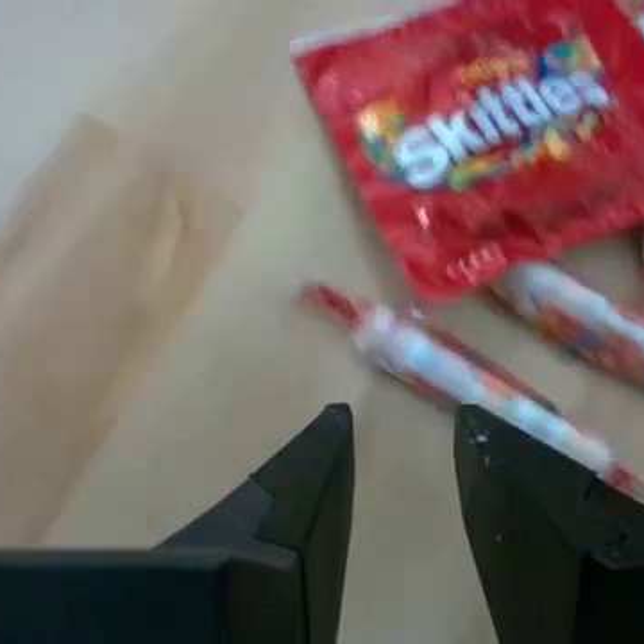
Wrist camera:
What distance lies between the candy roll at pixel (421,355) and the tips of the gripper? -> Roughly 2.2cm.
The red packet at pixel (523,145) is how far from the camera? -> Roughly 13.2cm.
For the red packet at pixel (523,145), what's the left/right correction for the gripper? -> 2.9cm right, more or less.
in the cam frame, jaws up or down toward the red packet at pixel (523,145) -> Looks like up.
